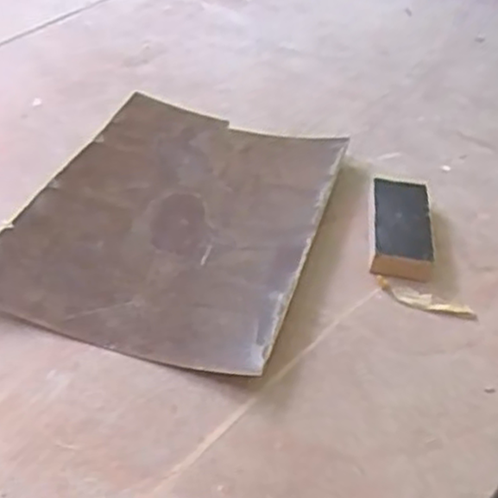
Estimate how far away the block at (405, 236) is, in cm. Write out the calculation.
Endpoints: (404, 180), (401, 279)
Actual size ≈ 9.3 cm
Apparent size = √((404 - 401)² + (279 - 180)²) = 99 px
Focal length ≈ 690 px
Depth = focal length · actual size / apparent size = 690 · 9.3 / 99 = 64.8 cm
